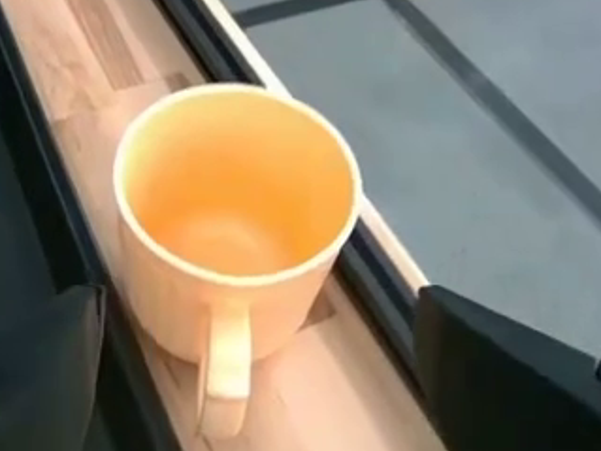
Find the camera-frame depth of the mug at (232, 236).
Around 0.296 meters

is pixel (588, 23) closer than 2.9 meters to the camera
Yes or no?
Yes

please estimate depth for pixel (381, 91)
Around 1.728 meters

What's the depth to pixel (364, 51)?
Around 1.813 meters

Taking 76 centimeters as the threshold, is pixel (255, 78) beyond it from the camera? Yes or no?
No

